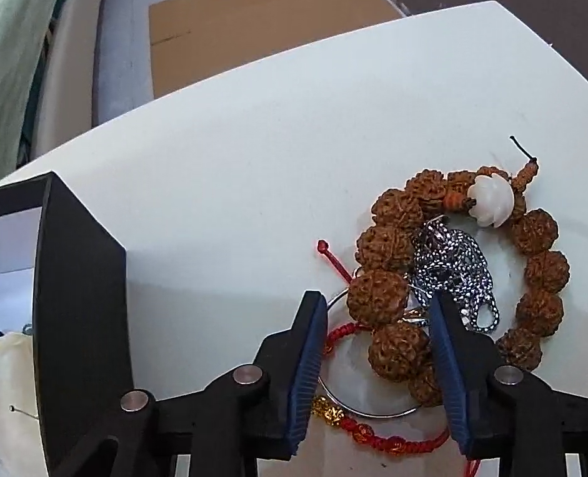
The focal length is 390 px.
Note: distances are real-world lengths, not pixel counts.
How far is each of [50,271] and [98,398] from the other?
0.04 m

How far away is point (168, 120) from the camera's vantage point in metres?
0.18

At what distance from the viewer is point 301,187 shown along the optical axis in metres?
0.16

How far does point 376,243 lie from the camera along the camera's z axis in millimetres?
121

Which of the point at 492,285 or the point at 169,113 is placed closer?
the point at 492,285

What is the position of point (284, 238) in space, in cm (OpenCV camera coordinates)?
(-0.4, 0.0, 15.0)

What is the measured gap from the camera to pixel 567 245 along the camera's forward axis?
0.14 metres

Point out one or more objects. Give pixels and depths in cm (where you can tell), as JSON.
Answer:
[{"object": "thin metal bangle", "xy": [372, 412]}, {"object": "red cord bracelet", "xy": [391, 443]}, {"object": "brown seed-bead bracelet", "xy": [544, 271]}, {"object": "white table", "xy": [260, 156], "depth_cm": 16.7}, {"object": "black box", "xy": [79, 268], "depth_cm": 11.0}, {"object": "silver chain", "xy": [453, 268]}]

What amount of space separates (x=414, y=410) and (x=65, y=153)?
202mm

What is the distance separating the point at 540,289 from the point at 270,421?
11.0 centimetres

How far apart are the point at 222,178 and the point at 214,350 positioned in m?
0.07

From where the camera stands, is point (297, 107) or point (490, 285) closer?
point (490, 285)

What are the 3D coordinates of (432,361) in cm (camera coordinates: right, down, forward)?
(4.0, 3.8, 10.7)

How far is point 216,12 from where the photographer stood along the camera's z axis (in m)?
0.92

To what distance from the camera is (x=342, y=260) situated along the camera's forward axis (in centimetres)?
14.4

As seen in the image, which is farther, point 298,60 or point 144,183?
point 298,60

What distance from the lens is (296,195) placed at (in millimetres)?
157

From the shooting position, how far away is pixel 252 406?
0.07m
